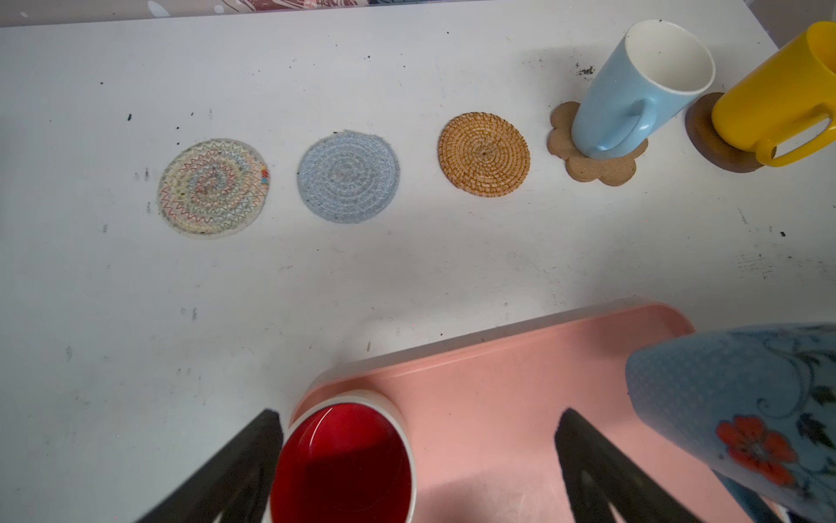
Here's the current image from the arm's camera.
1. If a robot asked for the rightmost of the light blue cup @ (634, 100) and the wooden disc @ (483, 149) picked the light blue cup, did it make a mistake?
no
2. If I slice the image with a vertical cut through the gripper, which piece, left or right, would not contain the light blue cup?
left
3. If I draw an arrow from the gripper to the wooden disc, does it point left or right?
right
